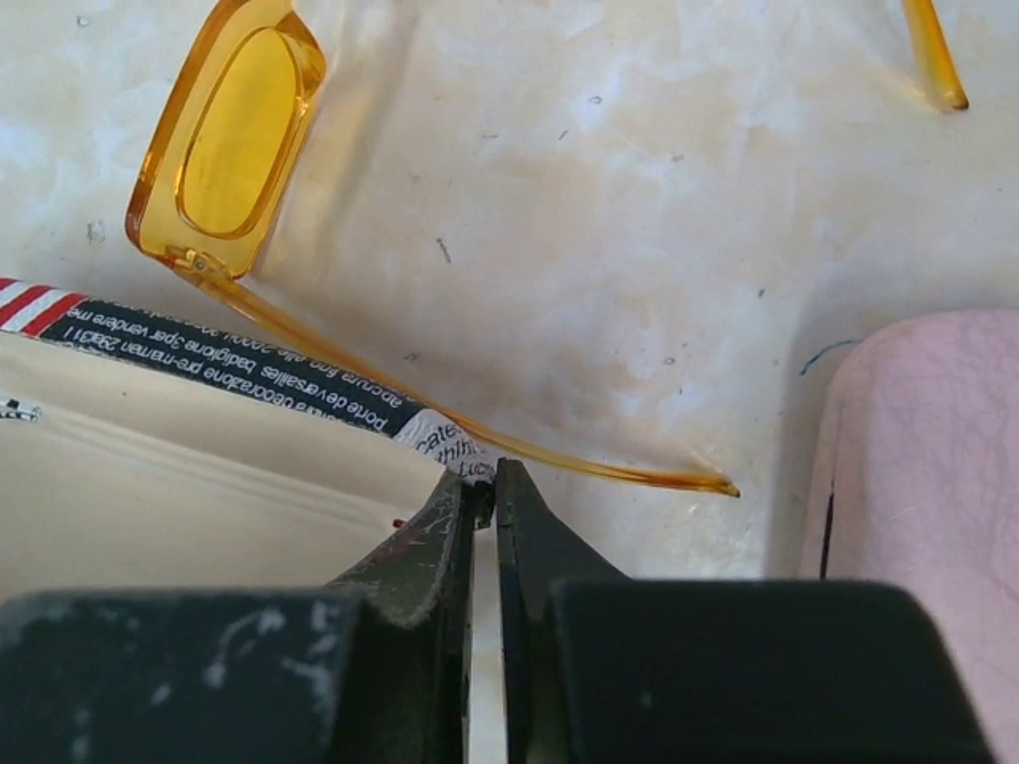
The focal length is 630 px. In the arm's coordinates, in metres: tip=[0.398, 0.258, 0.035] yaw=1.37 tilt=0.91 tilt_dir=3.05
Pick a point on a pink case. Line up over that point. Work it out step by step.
Pink case: pixel (941, 444)
Going straight down, the gripper lands at: (503, 464)
Error right in the picture ≈ 0.090 m
Error up in the picture ≈ 0.009 m
Picture right, in the arm's axes = (cos(yaw), sin(yaw)) = (cos(1.37), sin(1.37)) = (0.199, 0.980)
Picture up, in the arm's axes = (-sin(yaw), cos(yaw)) = (-0.980, 0.199)
Move = error right × picture right + error up × picture up = 0.090 × (0.199, 0.980) + 0.009 × (-0.980, 0.199) = (0.009, 0.090) m
Goal = tip + move = (0.398, 0.258) + (0.009, 0.090) = (0.407, 0.348) m
Length of the move = √(0.009² + 0.090²) = 0.090 m
Lined up before moving (within 0.02 m)? 0.090 ≥ 0.02, so no
